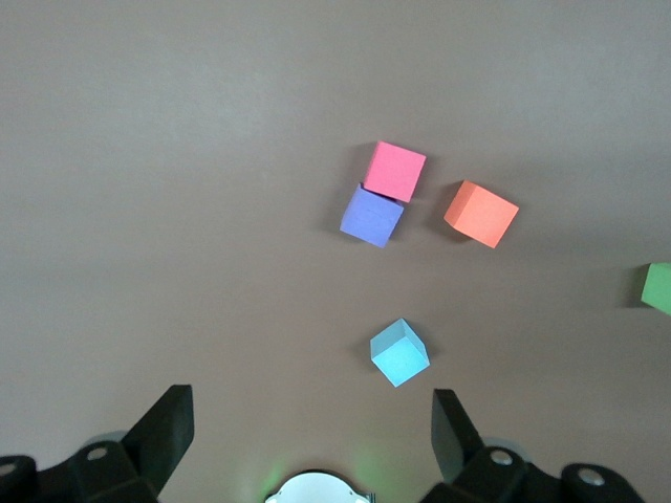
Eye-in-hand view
> Is it true that advancing the gripper 31 centimetres would make its fingertips undershoot the sky-blue block at (399, 355)?
(A) Yes (B) No
(A)
> Straight-line from the fingertips, is the orange block at (478, 214) at most 61 centimetres away?
(A) No (B) Yes
(B)
> Can you tell me which way the gripper should slide sideways to avoid the sky-blue block at (399, 355)?
(A) left (B) right
(A)
> Does steering the gripper right carry it toward the crimson foam cube at (394, 168)?
(A) No (B) Yes
(B)
